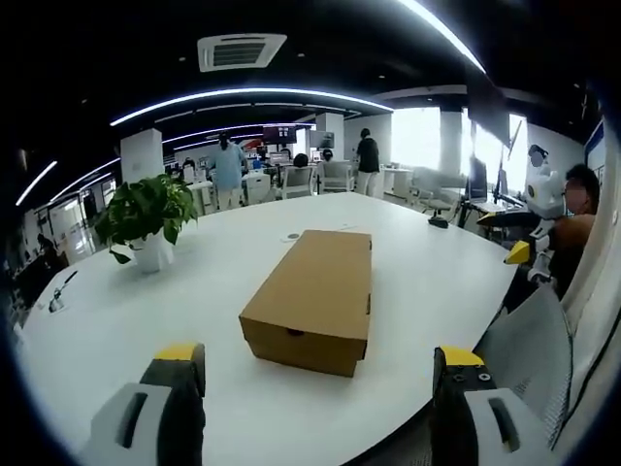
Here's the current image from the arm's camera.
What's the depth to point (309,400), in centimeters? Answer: 21.5 cm
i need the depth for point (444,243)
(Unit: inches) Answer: 24.8 in
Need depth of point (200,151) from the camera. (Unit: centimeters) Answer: 510.9 cm
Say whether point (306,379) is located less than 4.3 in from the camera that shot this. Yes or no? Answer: No
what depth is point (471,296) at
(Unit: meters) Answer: 0.374 m
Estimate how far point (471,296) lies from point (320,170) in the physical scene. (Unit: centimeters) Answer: 326.7 cm
